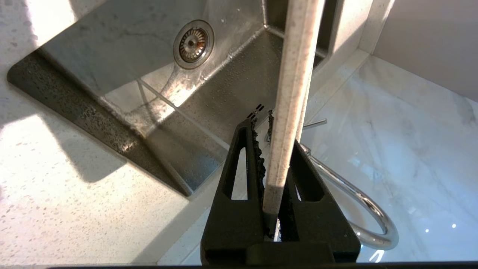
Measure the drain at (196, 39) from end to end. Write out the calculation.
Actual size ≈ 11.4 cm
Opposite edges: (179, 65), (207, 23)
Size in pixels = √((207 − 179)² + (65 − 23)²) = 50 px
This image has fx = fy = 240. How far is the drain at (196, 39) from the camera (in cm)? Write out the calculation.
Distance from the camera = focal length × actual size / size in pixels = 240 × 11.4 / 50 = 54.7 cm
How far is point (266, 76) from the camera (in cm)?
62.4
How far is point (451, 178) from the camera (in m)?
0.546
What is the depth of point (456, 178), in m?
0.544
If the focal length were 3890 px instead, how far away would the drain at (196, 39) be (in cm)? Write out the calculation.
Distance from the camera = focal length × actual size / size in pixels = 3890 × 11.4 / 50 = 886.9 cm
